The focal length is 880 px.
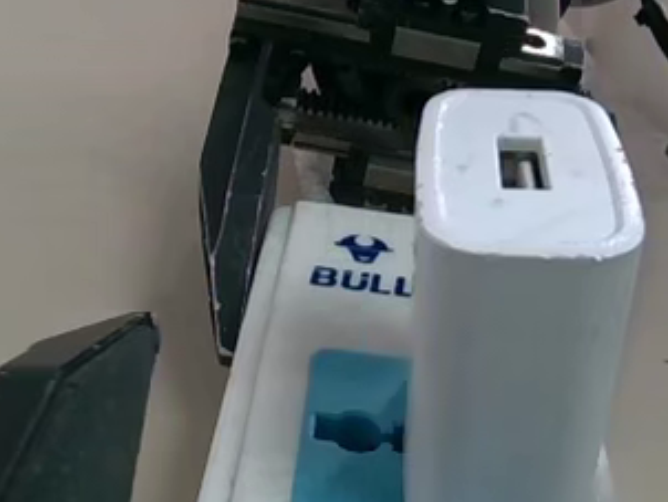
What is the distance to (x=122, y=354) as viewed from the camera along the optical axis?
9.2 centimetres

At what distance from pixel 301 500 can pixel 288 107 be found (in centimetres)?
11.4

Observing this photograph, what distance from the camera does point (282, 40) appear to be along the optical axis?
190mm

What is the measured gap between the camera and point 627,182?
0.308 feet

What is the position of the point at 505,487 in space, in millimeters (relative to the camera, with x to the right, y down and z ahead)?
(20, 27, 99)

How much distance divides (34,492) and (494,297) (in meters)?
0.046

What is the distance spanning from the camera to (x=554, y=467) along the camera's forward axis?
3.83 inches

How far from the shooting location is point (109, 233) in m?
0.210

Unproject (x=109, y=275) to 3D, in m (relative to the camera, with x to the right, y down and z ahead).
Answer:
(-0.050, 0.006, 0.198)

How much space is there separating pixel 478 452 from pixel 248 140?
0.098 meters

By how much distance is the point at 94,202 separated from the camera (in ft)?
0.722

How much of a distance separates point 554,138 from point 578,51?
9.7 cm

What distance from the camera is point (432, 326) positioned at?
0.300 feet

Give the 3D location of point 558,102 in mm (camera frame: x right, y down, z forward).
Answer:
(28, -19, 109)

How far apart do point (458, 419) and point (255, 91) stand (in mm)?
108

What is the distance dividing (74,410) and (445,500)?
0.047m

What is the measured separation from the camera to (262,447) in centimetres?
11.9

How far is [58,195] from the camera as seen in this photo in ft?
0.727
